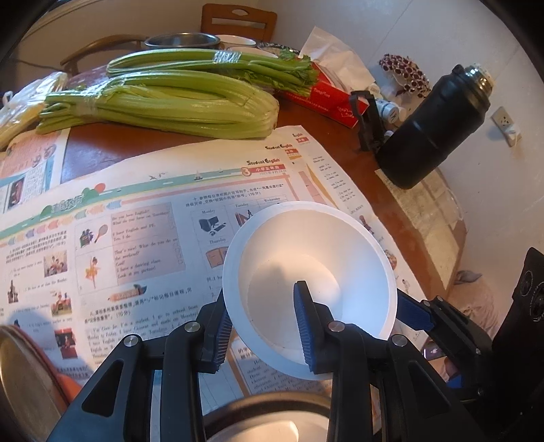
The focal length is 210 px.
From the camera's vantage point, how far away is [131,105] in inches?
6.71

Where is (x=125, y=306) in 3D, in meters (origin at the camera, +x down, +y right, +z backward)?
(0.058, -0.112, -0.130)

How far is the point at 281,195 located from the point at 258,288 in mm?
115

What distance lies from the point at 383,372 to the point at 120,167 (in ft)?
0.88

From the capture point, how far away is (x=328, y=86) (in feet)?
0.96

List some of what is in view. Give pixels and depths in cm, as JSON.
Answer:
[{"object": "newspaper", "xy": [136, 238], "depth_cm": 15.6}, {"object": "white paper bowl", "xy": [316, 272], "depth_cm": 15.7}, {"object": "round brown table", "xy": [102, 146], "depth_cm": 18.1}, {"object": "black bottle", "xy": [432, 126], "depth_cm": 22.1}, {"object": "red tissue box", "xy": [326, 99], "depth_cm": 31.3}]

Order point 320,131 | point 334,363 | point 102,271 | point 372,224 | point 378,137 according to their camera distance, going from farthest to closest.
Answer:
point 378,137
point 320,131
point 372,224
point 102,271
point 334,363

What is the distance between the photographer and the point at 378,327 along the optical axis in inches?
4.11

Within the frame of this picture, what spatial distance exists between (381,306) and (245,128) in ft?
0.76

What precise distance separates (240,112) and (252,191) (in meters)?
0.10

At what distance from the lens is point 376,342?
72mm

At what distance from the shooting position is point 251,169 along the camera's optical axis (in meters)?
0.23

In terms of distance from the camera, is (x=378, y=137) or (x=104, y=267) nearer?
(x=104, y=267)

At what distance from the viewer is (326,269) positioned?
159mm

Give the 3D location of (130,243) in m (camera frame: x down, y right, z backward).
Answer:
(0.010, -0.118, -0.152)

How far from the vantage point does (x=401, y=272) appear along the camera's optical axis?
0.789ft

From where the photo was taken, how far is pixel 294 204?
0.432 ft

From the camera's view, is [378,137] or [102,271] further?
[378,137]
